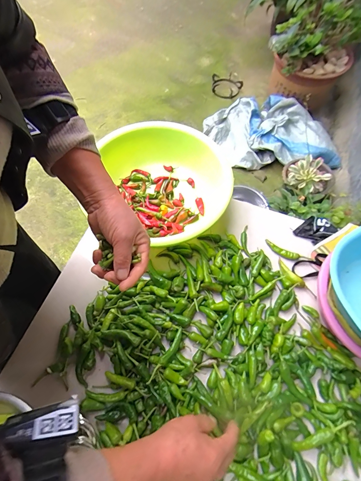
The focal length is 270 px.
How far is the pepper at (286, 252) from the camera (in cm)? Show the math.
Endpoints: (265, 239), (304, 256)
Actual size ~ 9.9 cm
Size in the image = sqrt((304 - 265)**2 + (256 - 239)**2) = 43 px
Distance = focal length * actual size / size in the image = 270 * 9.9 / 43 = 62.2 cm
